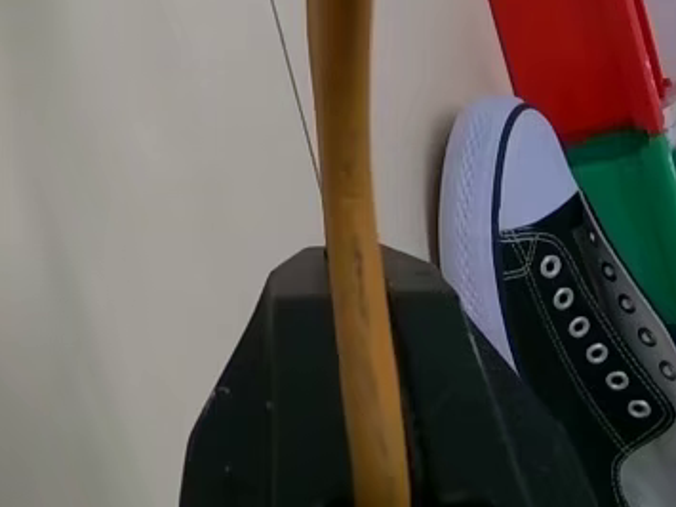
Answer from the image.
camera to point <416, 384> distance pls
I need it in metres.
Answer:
0.065 m
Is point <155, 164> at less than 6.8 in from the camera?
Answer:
no
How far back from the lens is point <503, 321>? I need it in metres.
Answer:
0.343 m
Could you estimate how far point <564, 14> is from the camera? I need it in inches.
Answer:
16.3 in
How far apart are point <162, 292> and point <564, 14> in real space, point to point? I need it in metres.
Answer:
0.293 m
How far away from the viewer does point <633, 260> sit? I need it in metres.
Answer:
0.438 m
